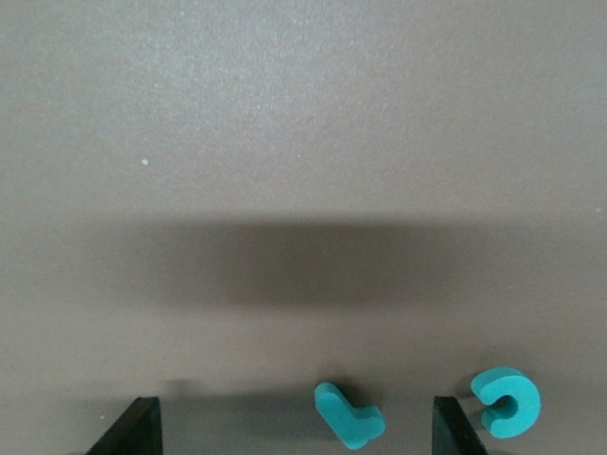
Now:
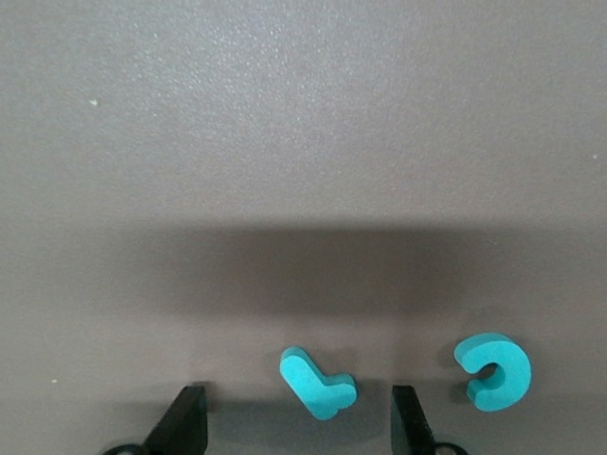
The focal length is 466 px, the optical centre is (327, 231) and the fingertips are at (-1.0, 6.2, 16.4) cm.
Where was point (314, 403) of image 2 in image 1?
[346, 434]
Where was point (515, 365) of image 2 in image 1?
[526, 397]
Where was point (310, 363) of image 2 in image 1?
[342, 398]
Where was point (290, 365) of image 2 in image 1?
[324, 401]
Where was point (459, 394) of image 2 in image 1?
[475, 421]
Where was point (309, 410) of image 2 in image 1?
[340, 440]
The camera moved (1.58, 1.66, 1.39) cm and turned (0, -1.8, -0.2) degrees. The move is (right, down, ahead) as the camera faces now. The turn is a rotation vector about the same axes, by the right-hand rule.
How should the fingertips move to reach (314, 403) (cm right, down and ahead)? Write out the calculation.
Same point in image 1: (346, 434)
Lens distortion: small
Without the rotation = (346, 434) rotated by (0, 1.8, 0.2) degrees = (360, 434)
Disparity in x = 360 - 314 = 46 px
Pixels from centre = 360 - 327 = 33 px
Depth = (focal length * move right - pixels from centre * move ahead) / disparity = (466 * 1.58 - 33 * 1.39) / 46 = (736.28 - 45.87) / 46 = 690.41 / 46 = 15.0 cm
Right of the camera = (x - centre x) * depth / focal length = (314 - 327) * 15.0 / 466 = -0.4 cm
Down from the camera = (y - centre y) * depth / focal length = (403 - 231) * 15.0 / 466 = 5.5 cm
Offset = (right, down, depth) - fingertips = (-0.4, 5.5, 15.0) - (-1.0, 6.2, 16.4) = (0.6, -0.7, -1.4) cm
Would closing now pinch that exact spot? yes
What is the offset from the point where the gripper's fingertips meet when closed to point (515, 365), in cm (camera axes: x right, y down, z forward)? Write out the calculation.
Same point in image 1: (526, 397)
Lens distortion: small
Without the rotation = (526, 397) rotated by (0, 1.8, 0.2) degrees = (543, 400)
Disparity in y = 400 - 365 = 35 px
Pixels from centre = 400 - 231 = 169 px
Depth = (focal length * move down - pixels from centre * move ahead) / disparity = (466 * 1.66 - 169 * 1.39) / 35 = (773.56 - 234.91) / 35 = 538.65 / 35 = 15.4 cm
Right of the camera = (x - centre x) * depth / focal length = (515 - 327) * 15.4 / 466 = 6.2 cm
Down from the camera = (y - centre y) * depth / focal length = (365 - 231) * 15.4 / 466 = 4.4 cm
Offset = (right, down, depth) - fingertips = (6.2, 4.4, 15.4) - (-1.0, 6.2, 16.4) = (7.2, -1.8, -1.0) cm
Would closing now pinch that exact spot? no
